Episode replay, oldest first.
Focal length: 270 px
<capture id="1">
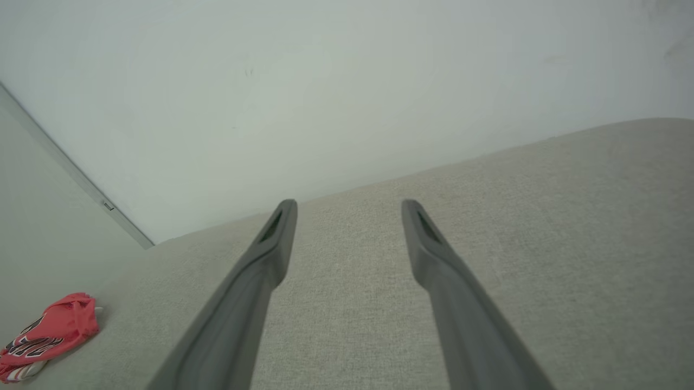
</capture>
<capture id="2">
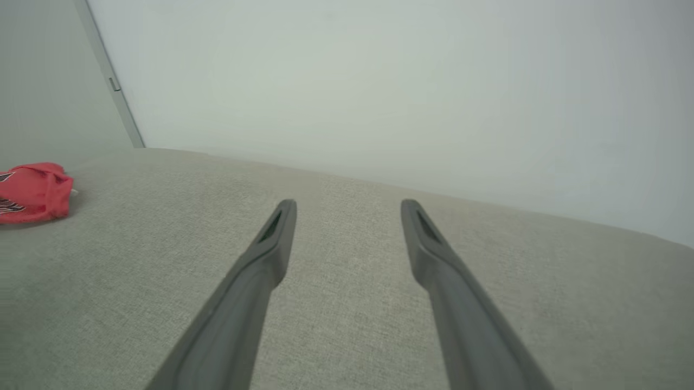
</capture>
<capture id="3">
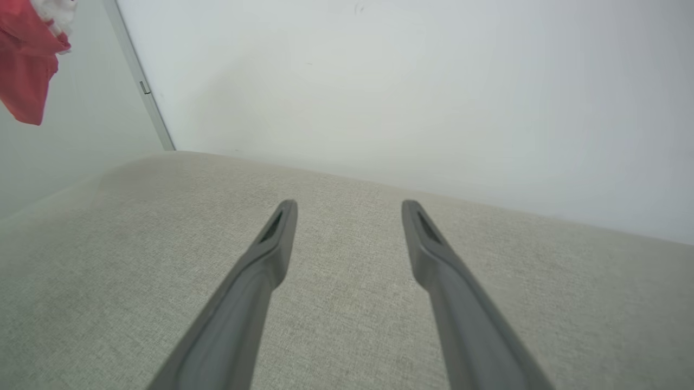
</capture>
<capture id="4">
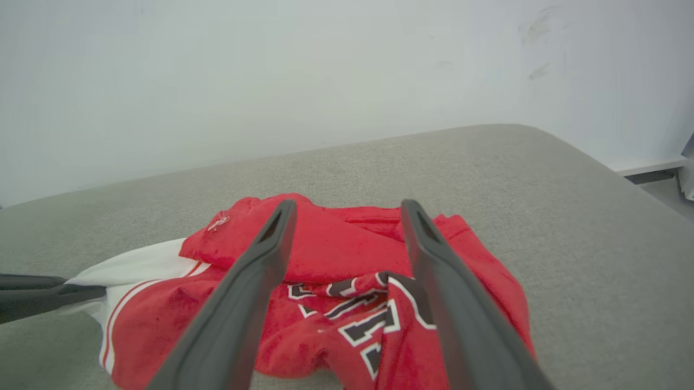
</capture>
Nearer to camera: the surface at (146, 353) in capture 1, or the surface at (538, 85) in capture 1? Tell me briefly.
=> The surface at (146, 353) in capture 1 is closest.
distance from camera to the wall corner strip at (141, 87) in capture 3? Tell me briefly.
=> It's 74.2 centimetres away.
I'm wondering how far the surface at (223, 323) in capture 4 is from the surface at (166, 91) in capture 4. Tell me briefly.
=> Roughly 61.5 centimetres in a straight line.
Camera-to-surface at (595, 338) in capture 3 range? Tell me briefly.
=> The surface at (595, 338) in capture 3 sits about 19.8 centimetres away.
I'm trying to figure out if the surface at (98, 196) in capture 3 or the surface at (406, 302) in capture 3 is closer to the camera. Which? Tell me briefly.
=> The surface at (406, 302) in capture 3, I think.
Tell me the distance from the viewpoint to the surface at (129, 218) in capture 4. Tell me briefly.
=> Roughly 33.7 centimetres from the viewpoint.
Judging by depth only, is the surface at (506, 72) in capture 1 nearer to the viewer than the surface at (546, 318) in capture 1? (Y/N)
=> N
